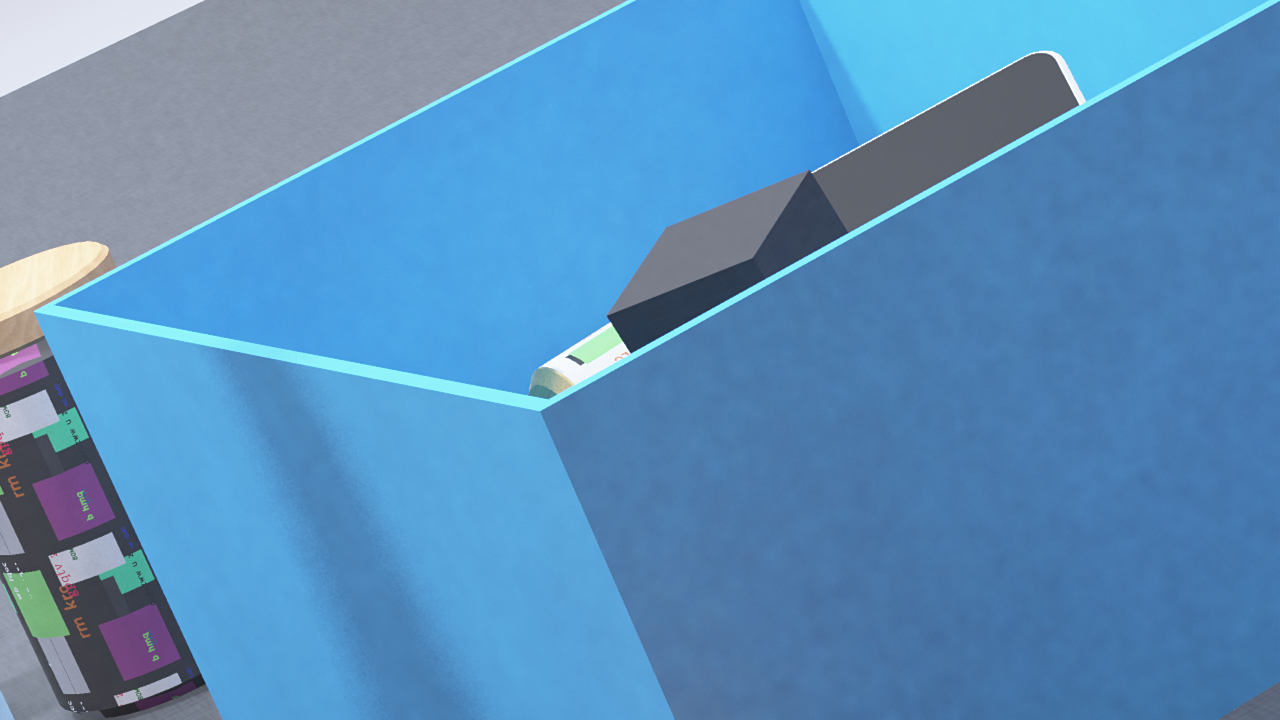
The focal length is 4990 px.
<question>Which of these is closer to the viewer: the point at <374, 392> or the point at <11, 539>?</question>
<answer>The point at <374, 392></answer>
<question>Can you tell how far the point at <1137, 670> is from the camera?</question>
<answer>1.35 meters</answer>
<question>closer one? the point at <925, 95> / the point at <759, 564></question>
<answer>The point at <759, 564></answer>
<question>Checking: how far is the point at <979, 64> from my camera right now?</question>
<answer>1.64 meters</answer>
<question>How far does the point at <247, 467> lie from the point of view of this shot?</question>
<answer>1.51 meters</answer>
